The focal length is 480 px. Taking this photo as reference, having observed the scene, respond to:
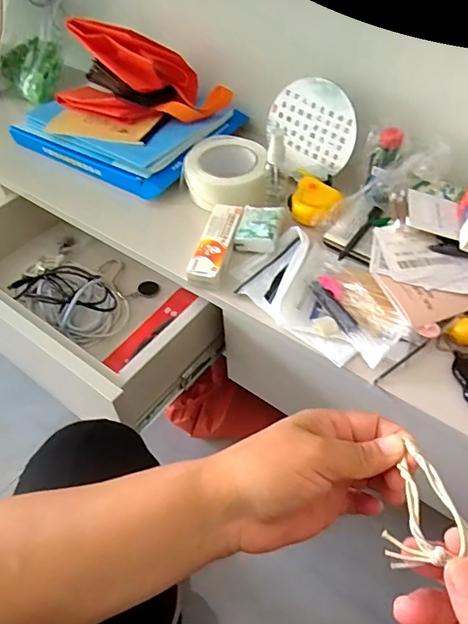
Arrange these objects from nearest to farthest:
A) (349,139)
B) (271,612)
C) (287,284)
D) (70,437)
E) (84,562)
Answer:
1. (84,562)
2. (70,437)
3. (287,284)
4. (349,139)
5. (271,612)

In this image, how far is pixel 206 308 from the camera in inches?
26.26

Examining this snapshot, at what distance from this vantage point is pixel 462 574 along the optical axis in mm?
219

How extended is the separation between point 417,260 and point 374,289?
6.1 cm

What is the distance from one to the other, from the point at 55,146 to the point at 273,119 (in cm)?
37.9

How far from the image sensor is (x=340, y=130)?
26.73 inches

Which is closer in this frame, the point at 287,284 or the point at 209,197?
the point at 287,284

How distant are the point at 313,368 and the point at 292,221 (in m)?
0.229

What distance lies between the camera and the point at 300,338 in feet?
1.838

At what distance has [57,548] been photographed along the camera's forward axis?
26.8 cm

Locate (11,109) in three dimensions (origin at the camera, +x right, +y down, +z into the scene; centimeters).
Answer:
(-54.8, -49.8, 118.4)

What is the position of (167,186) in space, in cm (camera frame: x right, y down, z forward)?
(-10.4, -19.6, 74.9)

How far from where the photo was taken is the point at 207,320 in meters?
0.681

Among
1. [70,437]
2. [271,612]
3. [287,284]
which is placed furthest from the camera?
[271,612]

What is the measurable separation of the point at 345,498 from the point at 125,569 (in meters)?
0.148

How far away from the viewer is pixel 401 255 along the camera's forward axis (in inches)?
22.38

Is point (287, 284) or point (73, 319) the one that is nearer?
point (287, 284)

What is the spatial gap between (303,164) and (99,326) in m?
0.406

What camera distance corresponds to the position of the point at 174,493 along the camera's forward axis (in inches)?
10.85

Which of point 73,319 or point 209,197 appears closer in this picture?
point 209,197

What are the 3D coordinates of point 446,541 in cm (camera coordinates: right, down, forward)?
(10.5, 11.3, 23.6)

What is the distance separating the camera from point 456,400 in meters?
0.493

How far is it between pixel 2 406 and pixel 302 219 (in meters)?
1.007
